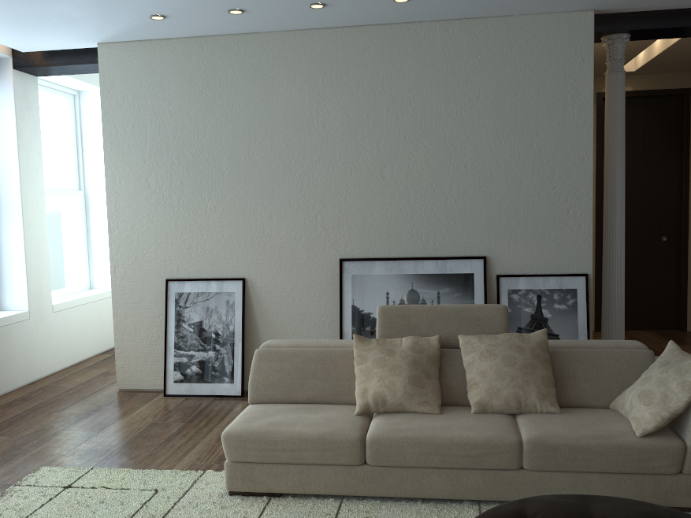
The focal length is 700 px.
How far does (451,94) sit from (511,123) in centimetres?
53

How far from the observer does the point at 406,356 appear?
401 centimetres

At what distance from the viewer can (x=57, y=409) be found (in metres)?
5.56

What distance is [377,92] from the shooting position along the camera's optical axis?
563cm

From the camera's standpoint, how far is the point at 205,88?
5820mm

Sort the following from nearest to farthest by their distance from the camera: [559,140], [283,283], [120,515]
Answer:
[120,515], [559,140], [283,283]

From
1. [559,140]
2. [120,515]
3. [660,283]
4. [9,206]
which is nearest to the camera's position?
[120,515]

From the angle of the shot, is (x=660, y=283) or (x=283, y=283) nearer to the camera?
(x=283, y=283)

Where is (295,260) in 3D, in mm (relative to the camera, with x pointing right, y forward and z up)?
(-414, 5821, -10)

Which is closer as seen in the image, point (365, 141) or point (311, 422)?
point (311, 422)

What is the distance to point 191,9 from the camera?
502 centimetres

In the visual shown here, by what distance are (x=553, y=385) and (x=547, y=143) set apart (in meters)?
2.30

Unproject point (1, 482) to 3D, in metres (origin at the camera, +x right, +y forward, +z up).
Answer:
(-2.01, 4.03, -1.31)

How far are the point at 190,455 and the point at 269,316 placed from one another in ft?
5.54

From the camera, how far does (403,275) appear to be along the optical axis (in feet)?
18.6

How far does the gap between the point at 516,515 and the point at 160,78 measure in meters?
4.62

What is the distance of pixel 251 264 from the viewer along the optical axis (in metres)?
5.88

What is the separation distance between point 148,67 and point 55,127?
241 centimetres

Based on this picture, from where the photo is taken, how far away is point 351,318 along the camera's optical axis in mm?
5686

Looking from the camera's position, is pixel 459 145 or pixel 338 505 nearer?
pixel 338 505

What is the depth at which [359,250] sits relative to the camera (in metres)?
5.74

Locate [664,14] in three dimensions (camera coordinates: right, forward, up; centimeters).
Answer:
(251, 556, 192)

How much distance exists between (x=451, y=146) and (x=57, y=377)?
14.1ft
